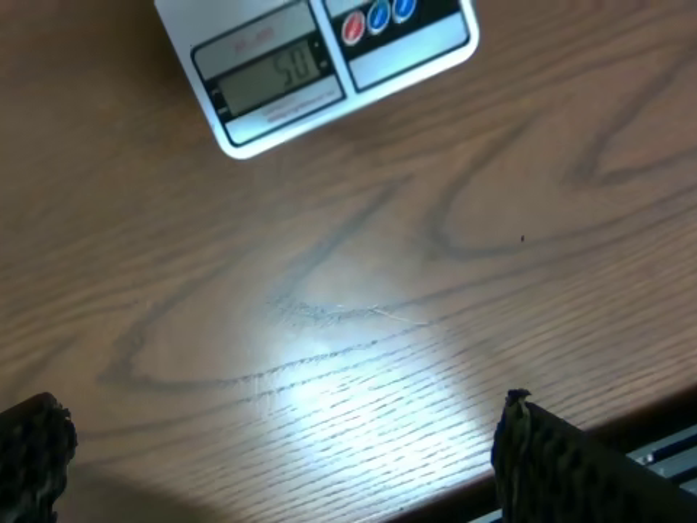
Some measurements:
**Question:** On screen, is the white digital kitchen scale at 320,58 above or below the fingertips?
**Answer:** The white digital kitchen scale at 320,58 appears above the fingertips in the 2D image.

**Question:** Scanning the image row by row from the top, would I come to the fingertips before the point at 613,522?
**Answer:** Yes.

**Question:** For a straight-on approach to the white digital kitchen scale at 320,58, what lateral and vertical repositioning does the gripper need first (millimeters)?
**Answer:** 17 mm to the right and 59 mm up should do it.

